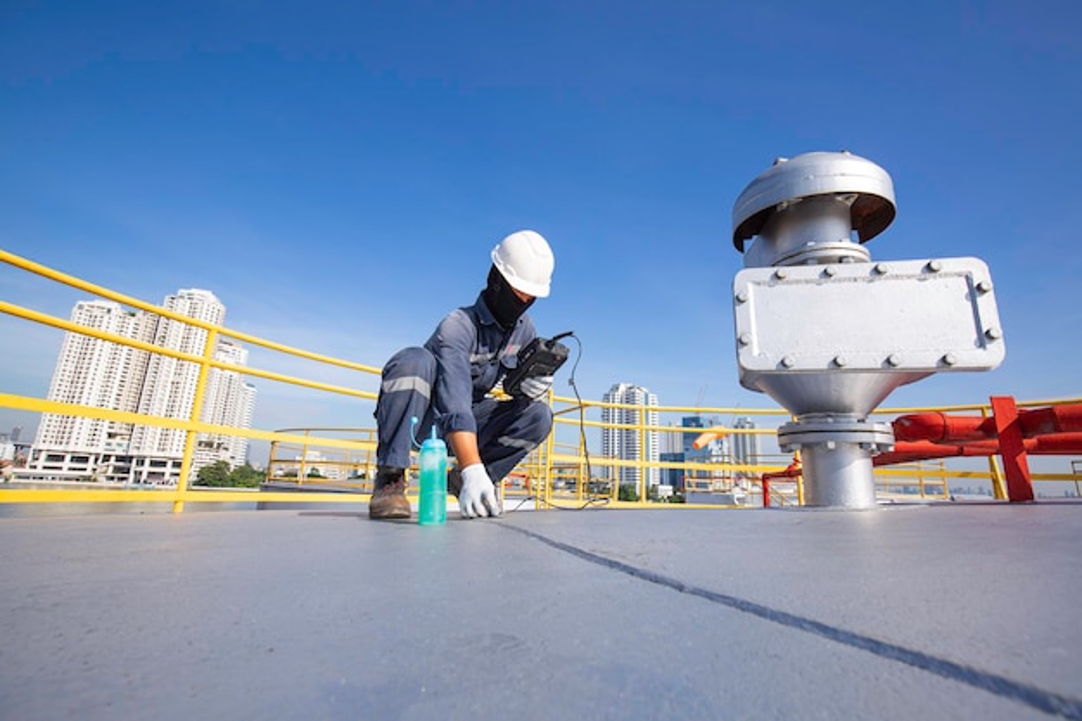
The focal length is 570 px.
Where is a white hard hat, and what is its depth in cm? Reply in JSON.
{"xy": [526, 261], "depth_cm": 191.5}
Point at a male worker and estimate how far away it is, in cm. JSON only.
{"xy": [469, 386], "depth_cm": 177.2}
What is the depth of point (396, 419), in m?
1.739
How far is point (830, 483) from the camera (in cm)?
153.6
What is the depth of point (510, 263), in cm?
192.6
